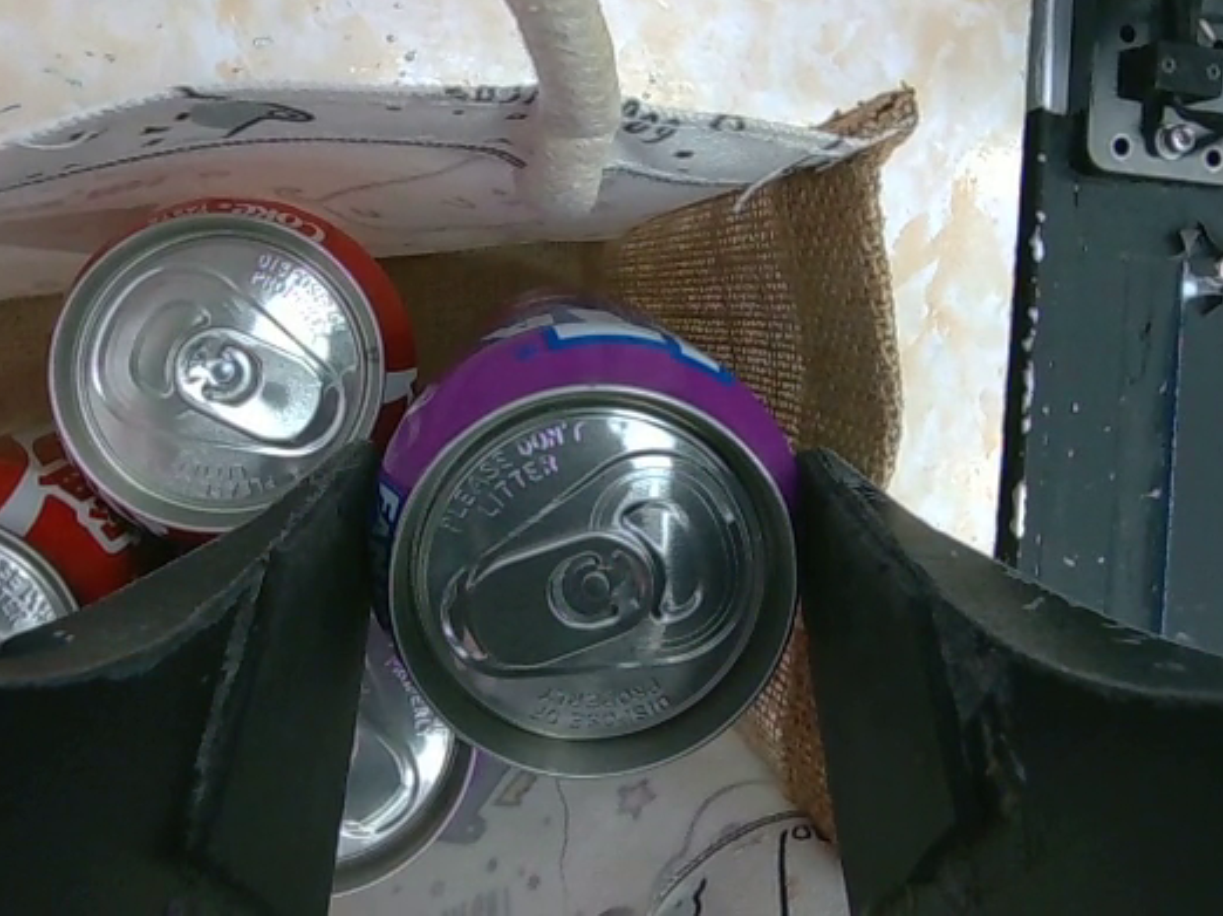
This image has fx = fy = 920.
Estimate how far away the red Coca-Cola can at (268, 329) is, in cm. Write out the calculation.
Real size ≈ 5.9 cm
Endpoints: (66, 442), (379, 267)
Size in pixels = √((379 − 66)² + (442 − 267)²) = 359 px
Depth = focal length × real size / size in pixels = 920 × 5.9 / 359 = 15.1 cm
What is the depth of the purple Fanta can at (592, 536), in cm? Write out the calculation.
Real size ≈ 5.4 cm
Endpoints: (376, 536), (790, 536)
Size in pixels = 790 − 376 = 414 px
Depth = focal length × real size / size in pixels = 920 × 5.4 / 414 = 12.0 cm
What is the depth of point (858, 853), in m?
0.106
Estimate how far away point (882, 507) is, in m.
0.113
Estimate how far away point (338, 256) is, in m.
0.161
